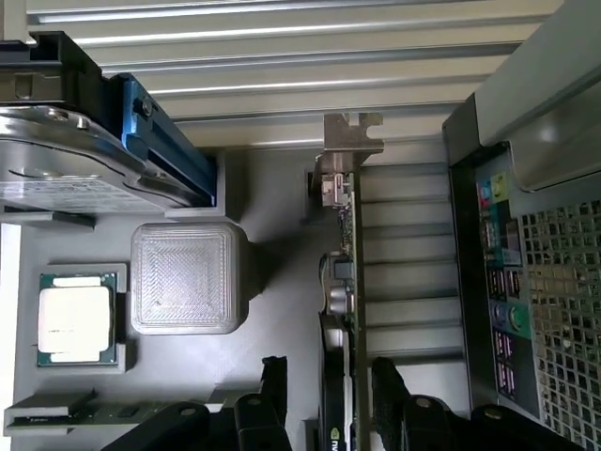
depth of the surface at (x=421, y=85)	10 in
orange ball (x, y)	orange ball not visible
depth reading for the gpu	6 in
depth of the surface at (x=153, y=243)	4 in
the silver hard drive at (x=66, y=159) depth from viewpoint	4 in
